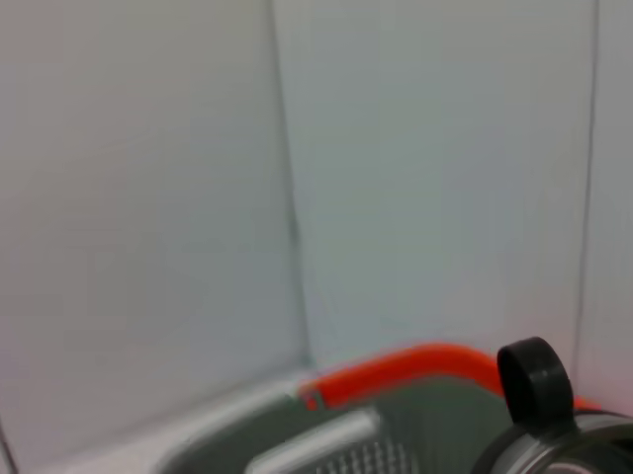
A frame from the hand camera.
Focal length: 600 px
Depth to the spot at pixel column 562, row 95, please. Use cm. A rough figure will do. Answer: 39 centimetres
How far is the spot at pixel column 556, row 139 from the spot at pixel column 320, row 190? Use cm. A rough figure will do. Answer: 31 centimetres
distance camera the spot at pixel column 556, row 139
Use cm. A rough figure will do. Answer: 40 centimetres
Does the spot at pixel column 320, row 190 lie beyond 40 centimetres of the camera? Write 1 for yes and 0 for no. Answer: 1
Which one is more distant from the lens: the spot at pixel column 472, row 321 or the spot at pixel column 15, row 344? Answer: the spot at pixel column 15, row 344
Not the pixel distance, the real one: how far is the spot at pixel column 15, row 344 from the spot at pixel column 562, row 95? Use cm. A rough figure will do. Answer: 57 centimetres
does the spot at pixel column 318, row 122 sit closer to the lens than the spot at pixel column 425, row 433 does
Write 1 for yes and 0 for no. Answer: 0
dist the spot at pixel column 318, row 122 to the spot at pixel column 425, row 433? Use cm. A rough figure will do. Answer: 33 centimetres
